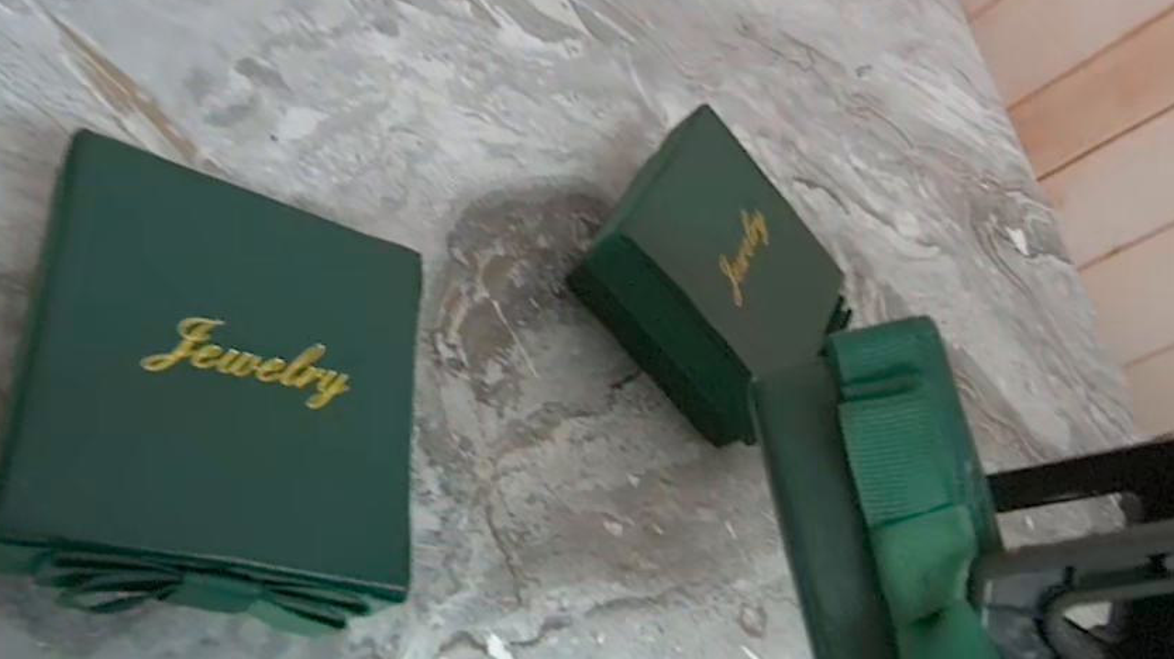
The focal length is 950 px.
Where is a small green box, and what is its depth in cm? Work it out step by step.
Location: (203, 469)
Endpoints: (184, 604), (272, 200)
Apparent size = sqrt((272 - 184)**2 + (604 - 200)**2) = 413 px
Real size ~ 8.6 cm
Distance from the camera = focal length * real size / apparent size = 950 * 8.6 / 413 = 19.8 cm
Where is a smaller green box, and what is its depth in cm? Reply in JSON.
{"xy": [711, 282], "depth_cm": 30.9}
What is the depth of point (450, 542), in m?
0.259
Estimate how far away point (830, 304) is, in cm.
34.6
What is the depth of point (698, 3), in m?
0.438
